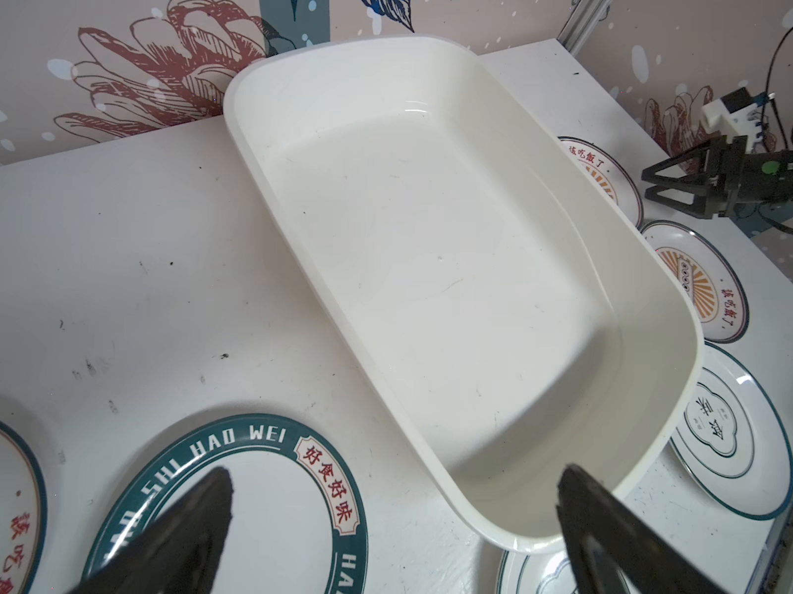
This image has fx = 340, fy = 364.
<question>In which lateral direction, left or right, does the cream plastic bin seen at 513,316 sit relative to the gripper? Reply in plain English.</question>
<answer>To center on the cream plastic bin seen at 513,316, the arm must translate right.</answer>
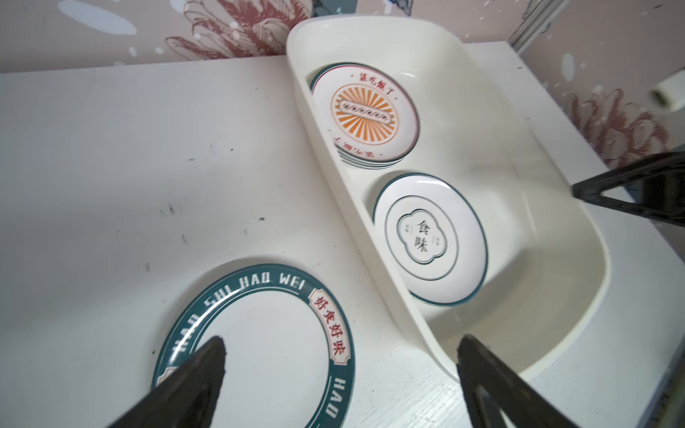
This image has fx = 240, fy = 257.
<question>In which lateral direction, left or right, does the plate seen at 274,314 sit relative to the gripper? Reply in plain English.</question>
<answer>To center on the plate seen at 274,314, the arm must translate left.</answer>
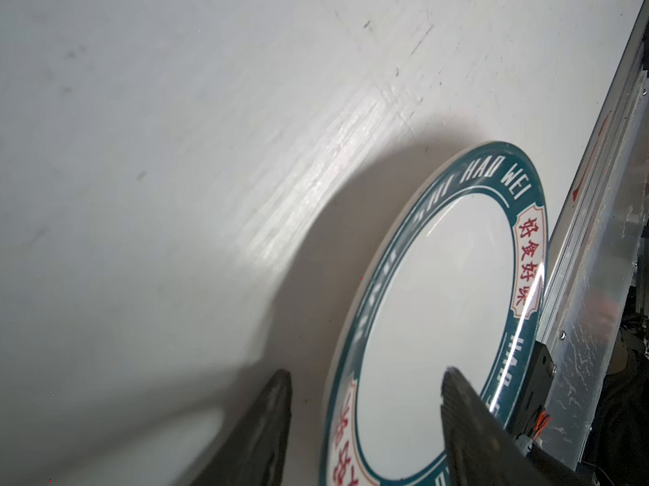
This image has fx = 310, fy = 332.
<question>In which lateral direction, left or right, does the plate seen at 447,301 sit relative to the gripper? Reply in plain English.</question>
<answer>To center on the plate seen at 447,301, the arm must translate right.</answer>
